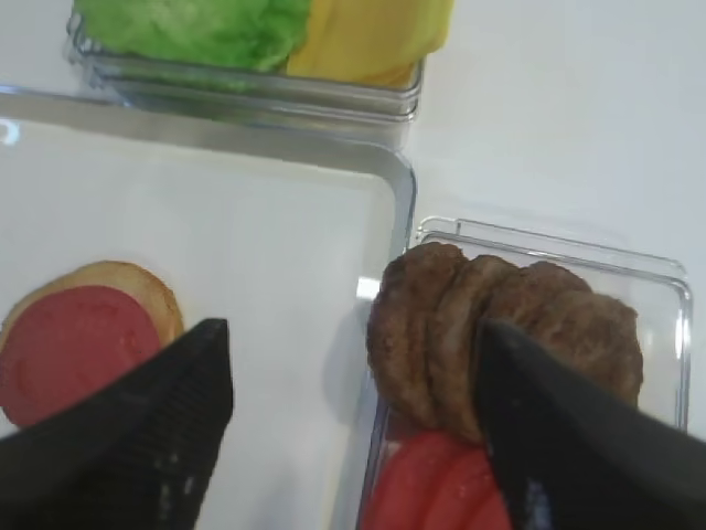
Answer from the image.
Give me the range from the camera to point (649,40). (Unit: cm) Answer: 35.5 cm
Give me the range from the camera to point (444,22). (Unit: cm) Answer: 26.3 cm
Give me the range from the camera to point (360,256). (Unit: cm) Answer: 31.5 cm
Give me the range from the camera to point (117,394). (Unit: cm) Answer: 8.3 cm
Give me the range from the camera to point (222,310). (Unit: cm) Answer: 30.8 cm
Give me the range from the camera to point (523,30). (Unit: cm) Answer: 35.9 cm
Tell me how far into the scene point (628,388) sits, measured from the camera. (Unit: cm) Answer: 26.8 cm
